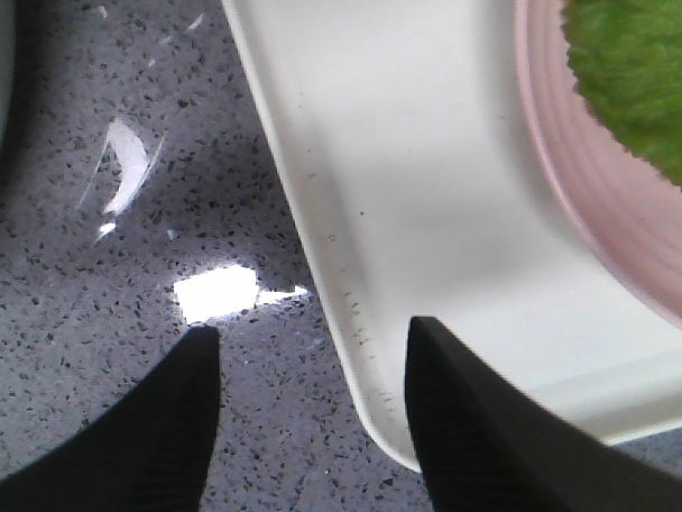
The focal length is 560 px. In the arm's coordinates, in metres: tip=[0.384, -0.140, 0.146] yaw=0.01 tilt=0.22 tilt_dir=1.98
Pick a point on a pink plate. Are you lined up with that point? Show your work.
Pink plate: at (623, 208)
Going straight down, the gripper lands at: (320, 283)
Offset right in the image: about 0.090 m
Offset up in the image: about 0.026 m
Image right, in the arm's axes = (cos(yaw), sin(yaw)) = (cos(0.01), sin(0.01)) = (1.000, 0.010)
Image up, in the arm's axes = (-sin(yaw), cos(yaw)) = (-0.010, 1.000)
Move = offset right * image right + offset up * image up = 0.090 * (1.000, 0.010) + 0.026 * (-0.010, 1.000) = (0.090, 0.027) m
Goal = tip + move = (0.384, -0.140) + (0.090, 0.027) = (0.474, -0.113) m
Length of the move = sqrt(0.090^2 + 0.027^2) = 0.094 m
Lined up (within 0.02 m)? 0.094 >= 0.02, so no
